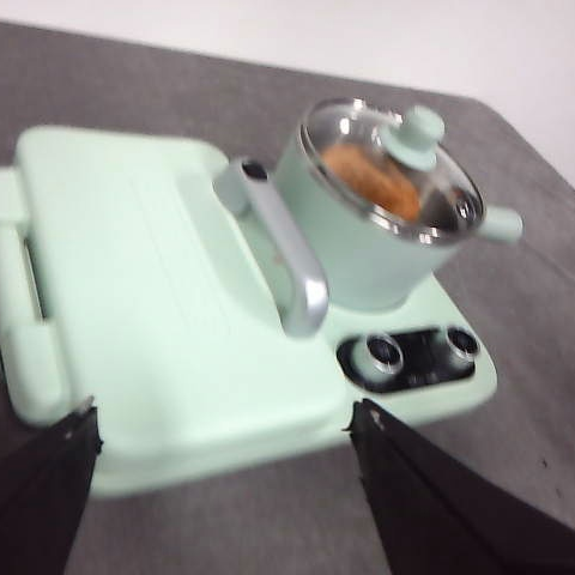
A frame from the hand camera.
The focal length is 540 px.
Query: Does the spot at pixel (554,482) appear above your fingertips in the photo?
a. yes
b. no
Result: b
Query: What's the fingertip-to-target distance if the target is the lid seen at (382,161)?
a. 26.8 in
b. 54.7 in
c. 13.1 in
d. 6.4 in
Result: c
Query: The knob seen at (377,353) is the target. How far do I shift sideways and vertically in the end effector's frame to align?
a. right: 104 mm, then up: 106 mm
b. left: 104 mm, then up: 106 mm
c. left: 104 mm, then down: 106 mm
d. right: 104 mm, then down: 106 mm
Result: d
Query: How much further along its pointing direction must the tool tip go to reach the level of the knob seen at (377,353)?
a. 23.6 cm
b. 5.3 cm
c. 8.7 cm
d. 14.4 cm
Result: a
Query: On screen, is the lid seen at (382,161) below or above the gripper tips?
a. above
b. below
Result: a
